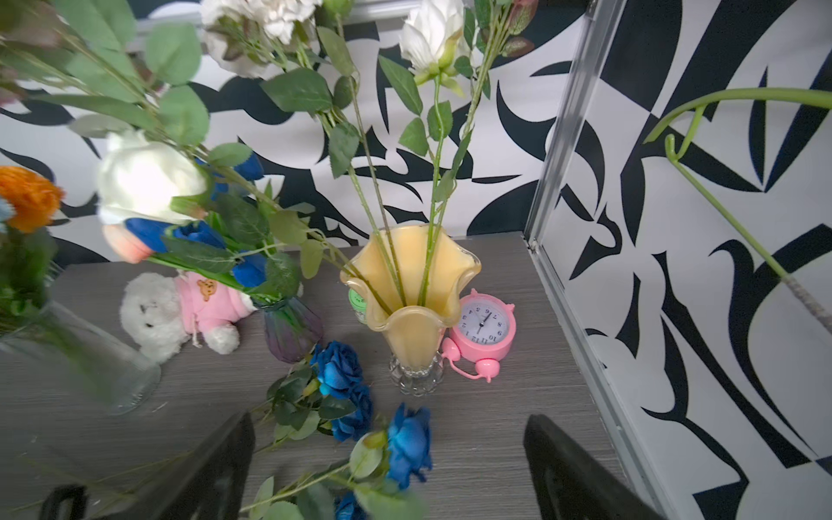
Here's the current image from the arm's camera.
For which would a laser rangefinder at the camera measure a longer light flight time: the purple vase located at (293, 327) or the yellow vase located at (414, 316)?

The purple vase.

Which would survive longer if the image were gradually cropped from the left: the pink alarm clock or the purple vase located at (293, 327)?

The pink alarm clock.

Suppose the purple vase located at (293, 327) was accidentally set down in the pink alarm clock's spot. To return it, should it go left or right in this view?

Left.

